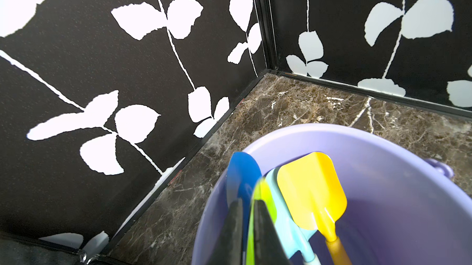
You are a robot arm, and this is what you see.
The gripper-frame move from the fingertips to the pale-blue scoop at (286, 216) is 1.7 inches right, 4.0 inches down and 2.4 inches forward.
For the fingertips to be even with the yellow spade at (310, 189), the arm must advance 2.9 inches.
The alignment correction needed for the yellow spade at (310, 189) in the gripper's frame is 2.8 inches right and 3.1 inches down.
